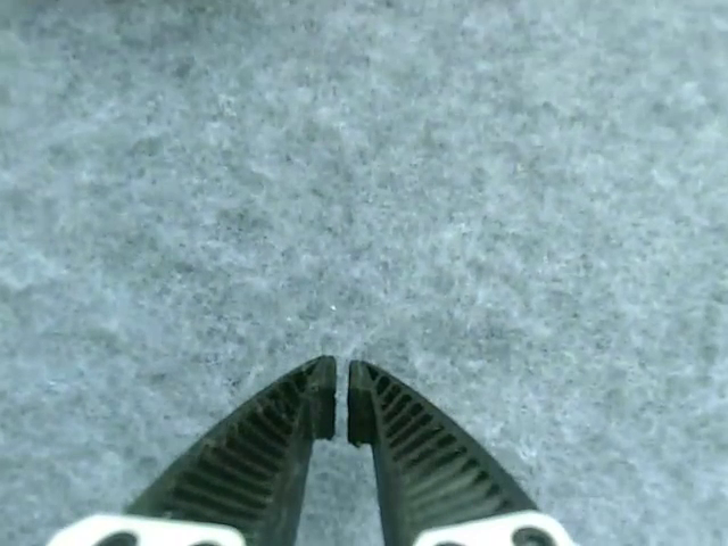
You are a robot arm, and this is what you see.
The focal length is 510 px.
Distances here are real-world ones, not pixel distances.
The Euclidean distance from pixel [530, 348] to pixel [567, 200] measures 0.04 m.
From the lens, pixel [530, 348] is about 0.14 m away.
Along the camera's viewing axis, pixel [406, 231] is 0.15 m out.
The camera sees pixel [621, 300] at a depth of 0.14 m.
